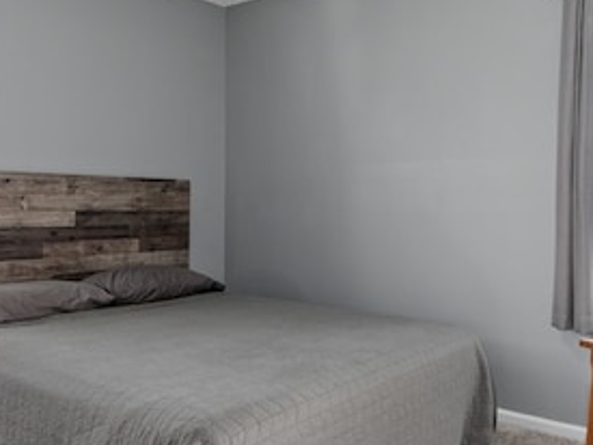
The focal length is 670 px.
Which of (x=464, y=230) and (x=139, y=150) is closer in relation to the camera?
(x=464, y=230)

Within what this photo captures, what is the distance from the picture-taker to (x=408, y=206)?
3.61m

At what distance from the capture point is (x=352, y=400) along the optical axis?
7.03 ft

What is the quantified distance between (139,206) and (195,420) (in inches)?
94.7

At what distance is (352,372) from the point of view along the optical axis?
7.39 feet

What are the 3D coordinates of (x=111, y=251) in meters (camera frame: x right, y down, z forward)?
(-1.03, 0.16, 3.90)

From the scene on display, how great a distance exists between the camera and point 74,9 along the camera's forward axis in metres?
3.74

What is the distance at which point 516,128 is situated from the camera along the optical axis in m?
3.16

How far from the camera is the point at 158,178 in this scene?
13.7 ft

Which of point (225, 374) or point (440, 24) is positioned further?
point (440, 24)

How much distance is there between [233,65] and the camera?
451 cm

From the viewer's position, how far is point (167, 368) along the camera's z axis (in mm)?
2272

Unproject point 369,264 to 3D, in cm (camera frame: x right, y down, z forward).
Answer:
(42, 24, 380)

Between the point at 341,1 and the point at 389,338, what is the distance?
212cm

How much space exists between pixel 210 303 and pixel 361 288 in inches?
33.7

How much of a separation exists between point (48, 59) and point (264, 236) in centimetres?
161

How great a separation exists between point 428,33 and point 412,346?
1750mm

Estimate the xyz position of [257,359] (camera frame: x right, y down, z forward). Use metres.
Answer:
(-0.13, 0.48, 2.38)

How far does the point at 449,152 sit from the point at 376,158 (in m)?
0.47

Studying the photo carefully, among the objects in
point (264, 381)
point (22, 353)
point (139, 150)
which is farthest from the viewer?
point (139, 150)

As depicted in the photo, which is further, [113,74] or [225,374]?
[113,74]

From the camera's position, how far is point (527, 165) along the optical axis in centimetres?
313

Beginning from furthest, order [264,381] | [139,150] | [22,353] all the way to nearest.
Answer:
[139,150] > [22,353] > [264,381]
